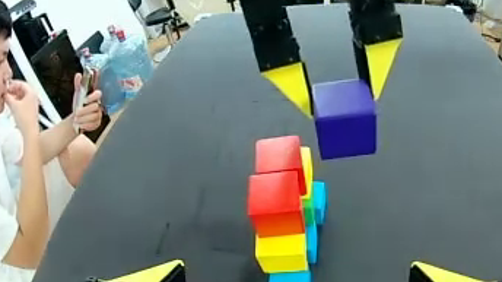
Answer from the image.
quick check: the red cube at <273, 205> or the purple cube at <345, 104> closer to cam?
Going with the purple cube.
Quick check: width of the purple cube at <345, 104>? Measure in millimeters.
About 29 millimeters across.
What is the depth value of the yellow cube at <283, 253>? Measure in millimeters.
It's 185 millimeters away.
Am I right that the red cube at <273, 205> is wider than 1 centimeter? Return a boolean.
True
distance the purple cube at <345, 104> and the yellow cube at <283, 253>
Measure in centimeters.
Just about 9.9 centimeters.
